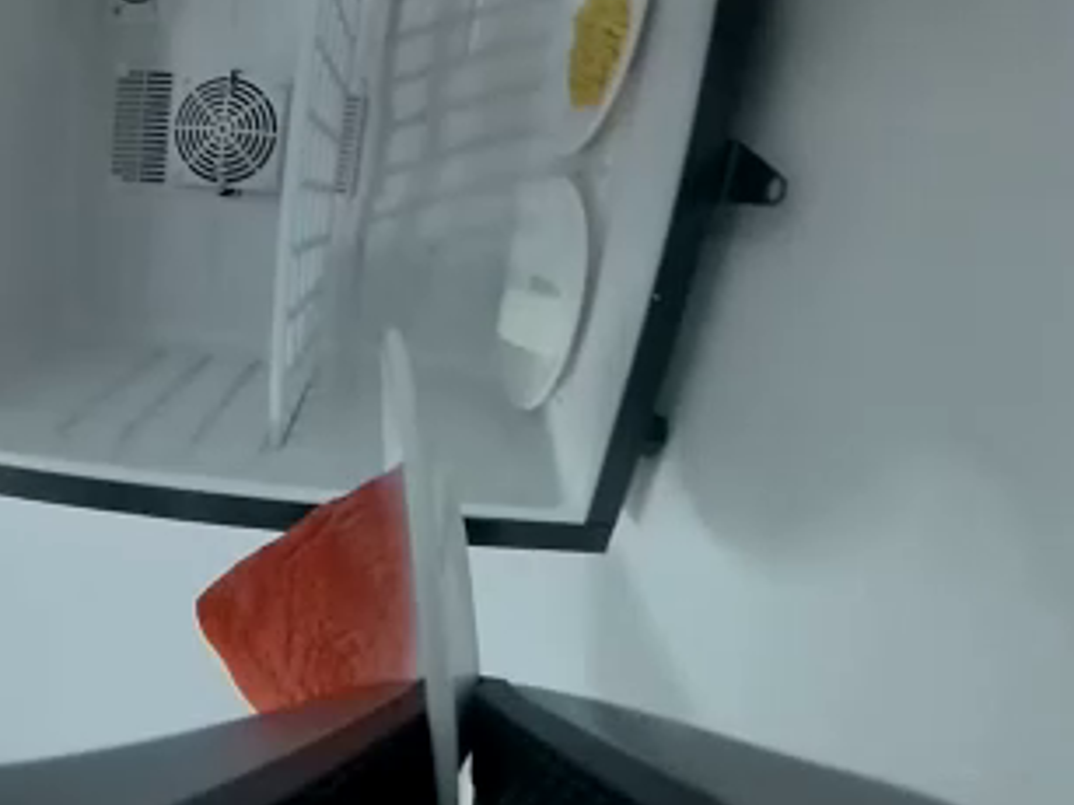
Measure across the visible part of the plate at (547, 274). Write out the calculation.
Physical size ≈ 15.0 cm
Edges: (523, 408), (564, 181)
Size in the image = √((564 − 523)² + (408 − 181)²) = 231 px
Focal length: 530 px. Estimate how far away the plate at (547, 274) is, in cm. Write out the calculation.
Distance = focal length × physical size ÷ size in the image = 530 × 15.0 ÷ 231 = 34.4 cm
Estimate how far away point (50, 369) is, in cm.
31.8
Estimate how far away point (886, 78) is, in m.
0.156
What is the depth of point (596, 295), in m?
0.280
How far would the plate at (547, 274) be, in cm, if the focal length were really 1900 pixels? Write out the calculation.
Distance = focal length × physical size ÷ size in the image = 1900 × 15.0 ÷ 231 = 123.4 cm
